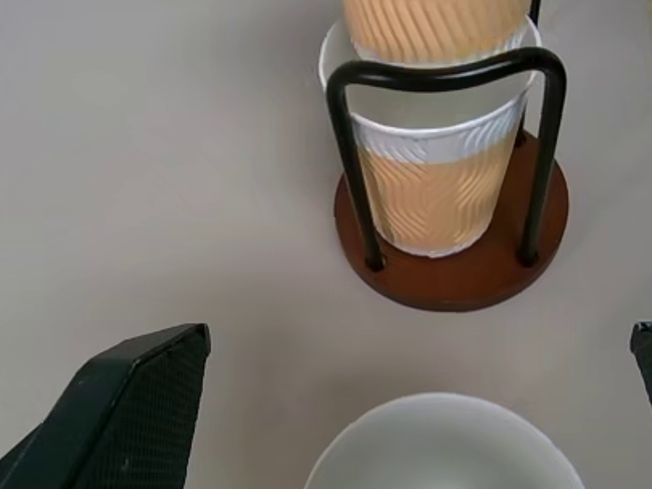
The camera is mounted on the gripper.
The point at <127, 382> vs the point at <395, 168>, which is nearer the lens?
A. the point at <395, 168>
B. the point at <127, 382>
B. the point at <127, 382>
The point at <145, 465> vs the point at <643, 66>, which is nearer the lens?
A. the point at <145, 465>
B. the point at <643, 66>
A. the point at <145, 465>
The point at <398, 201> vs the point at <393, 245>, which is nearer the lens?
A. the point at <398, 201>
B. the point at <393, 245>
A. the point at <398, 201>
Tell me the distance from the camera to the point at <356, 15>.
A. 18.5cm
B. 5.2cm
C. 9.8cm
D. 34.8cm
A. 18.5cm
